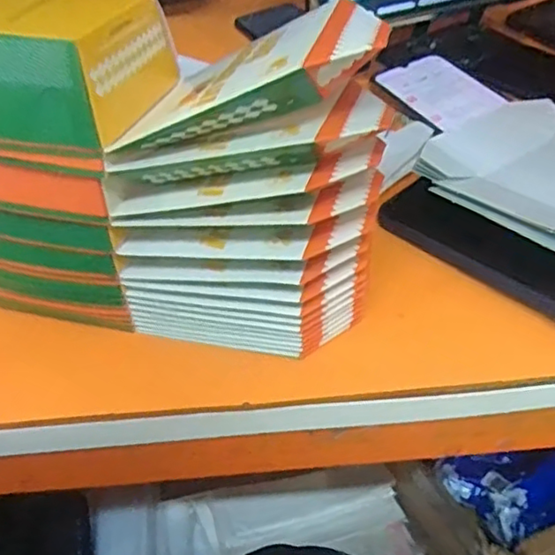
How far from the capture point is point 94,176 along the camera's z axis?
1.045ft

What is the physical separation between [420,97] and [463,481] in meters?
0.518

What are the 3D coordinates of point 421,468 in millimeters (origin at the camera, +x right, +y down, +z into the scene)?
(214, 290, 892)

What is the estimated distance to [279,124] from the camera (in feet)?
1.032

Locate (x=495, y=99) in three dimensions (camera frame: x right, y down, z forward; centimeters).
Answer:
(17.9, -14.2, 54.2)

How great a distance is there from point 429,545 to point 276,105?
0.774 m

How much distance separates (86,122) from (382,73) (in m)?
0.370

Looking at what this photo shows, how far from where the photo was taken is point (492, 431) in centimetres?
38.5

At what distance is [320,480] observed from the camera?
92.6cm

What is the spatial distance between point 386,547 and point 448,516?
10.4 centimetres

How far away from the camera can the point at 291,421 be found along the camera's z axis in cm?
35.6

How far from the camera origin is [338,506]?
0.886 m

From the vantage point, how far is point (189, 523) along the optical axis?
90.0 cm

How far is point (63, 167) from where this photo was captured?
1.051 ft

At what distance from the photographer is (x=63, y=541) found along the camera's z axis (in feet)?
2.719

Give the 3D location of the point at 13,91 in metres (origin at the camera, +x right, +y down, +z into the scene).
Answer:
(-0.129, -0.087, 0.308)
